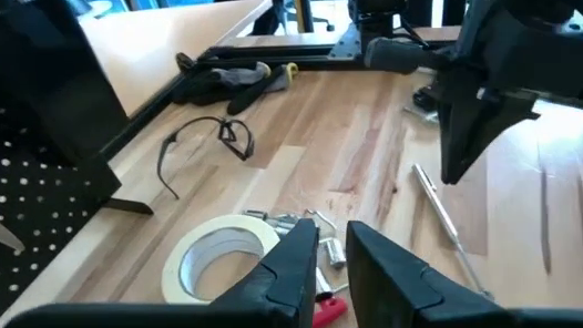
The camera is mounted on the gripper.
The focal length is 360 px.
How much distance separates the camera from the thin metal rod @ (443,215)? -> 37.5 cm
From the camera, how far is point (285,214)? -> 42.4 cm
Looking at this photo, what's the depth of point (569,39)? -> 21.7 cm
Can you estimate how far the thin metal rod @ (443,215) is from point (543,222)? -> 9.3 cm
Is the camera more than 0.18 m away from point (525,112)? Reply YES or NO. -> YES
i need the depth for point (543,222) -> 35.2 cm
